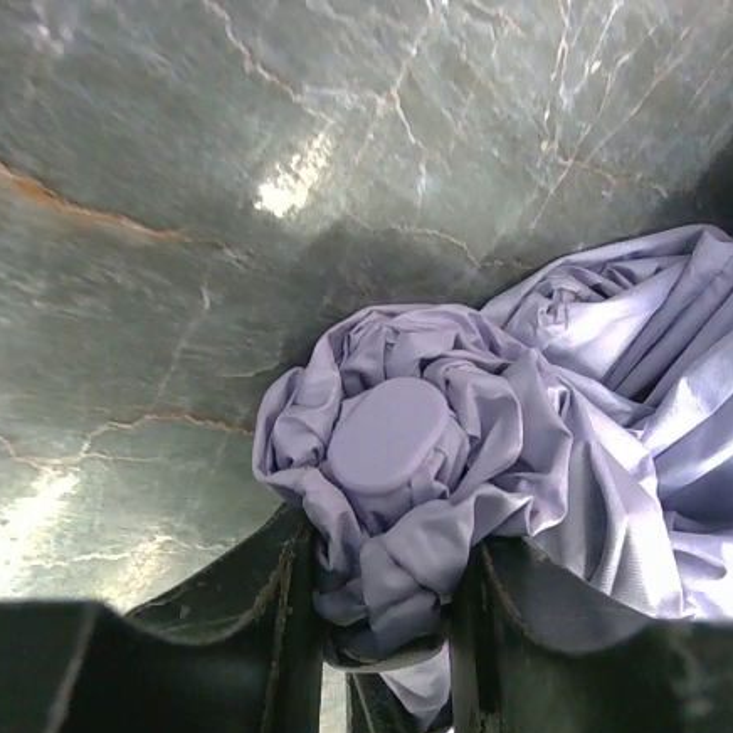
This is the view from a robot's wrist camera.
The horizontal offset in the image from the tool tip to the fabric located at (686,407) is 6.5 centimetres to the right.
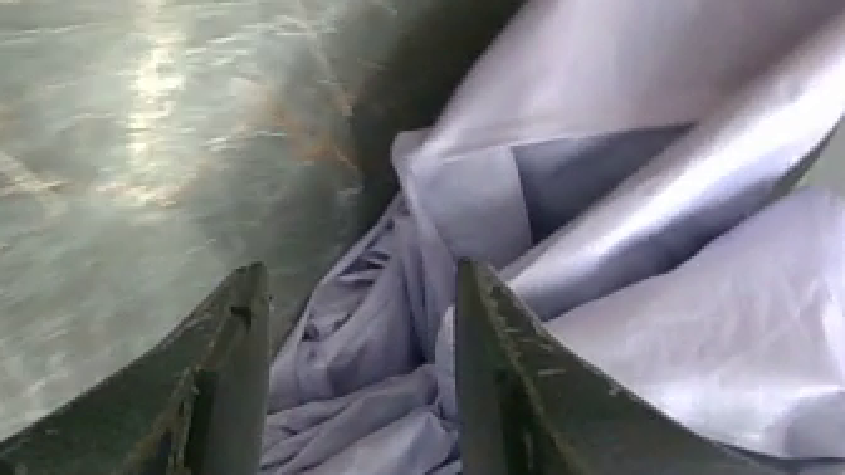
The horizontal offset in the image from the tool tip to the fabric located at (612,157) is 6.8 centimetres to the right.
